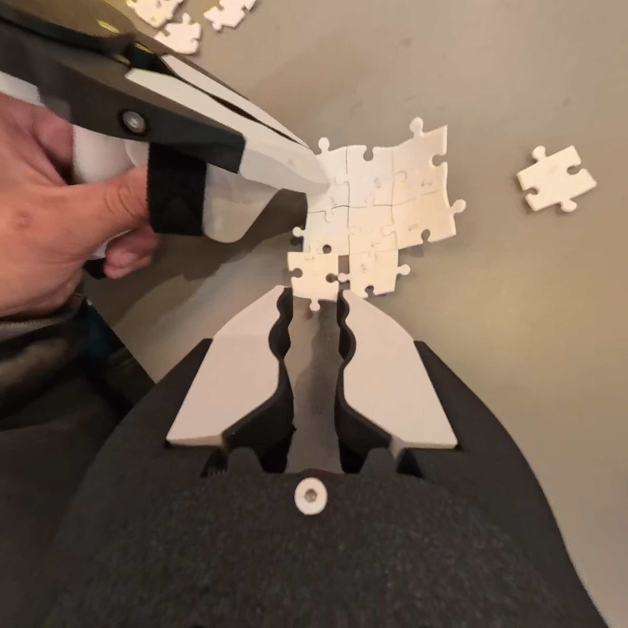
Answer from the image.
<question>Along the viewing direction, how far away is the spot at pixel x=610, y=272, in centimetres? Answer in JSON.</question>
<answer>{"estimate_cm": 13.2}</answer>
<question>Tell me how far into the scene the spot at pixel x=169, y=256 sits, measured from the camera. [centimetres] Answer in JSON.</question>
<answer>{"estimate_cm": 18.7}</answer>
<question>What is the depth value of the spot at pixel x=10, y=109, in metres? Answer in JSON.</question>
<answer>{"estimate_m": 0.104}</answer>
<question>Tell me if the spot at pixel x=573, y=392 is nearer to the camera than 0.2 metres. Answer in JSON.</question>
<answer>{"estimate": true}</answer>
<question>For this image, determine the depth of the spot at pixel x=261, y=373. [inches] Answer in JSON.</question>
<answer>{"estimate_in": 3.1}</answer>
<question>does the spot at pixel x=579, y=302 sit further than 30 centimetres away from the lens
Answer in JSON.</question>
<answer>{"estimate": false}</answer>
